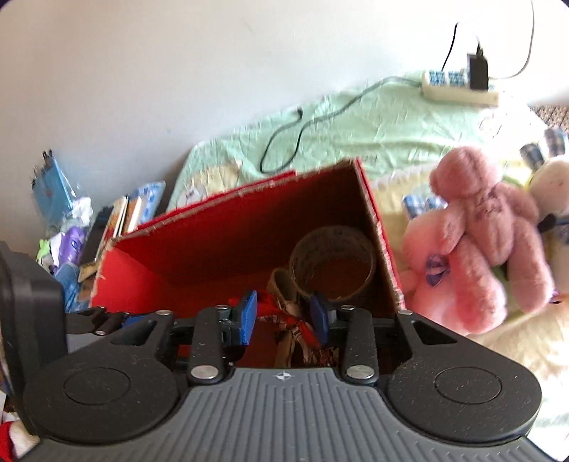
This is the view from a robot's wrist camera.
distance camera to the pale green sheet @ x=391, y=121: 40.3 cm.
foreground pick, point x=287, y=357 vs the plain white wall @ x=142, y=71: Point x=287, y=357.
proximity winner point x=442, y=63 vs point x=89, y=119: Point x=442, y=63.
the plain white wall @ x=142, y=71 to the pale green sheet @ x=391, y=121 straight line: 53.5 cm.
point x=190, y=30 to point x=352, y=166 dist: 47.9 cm.
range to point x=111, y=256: 26.3 cm.
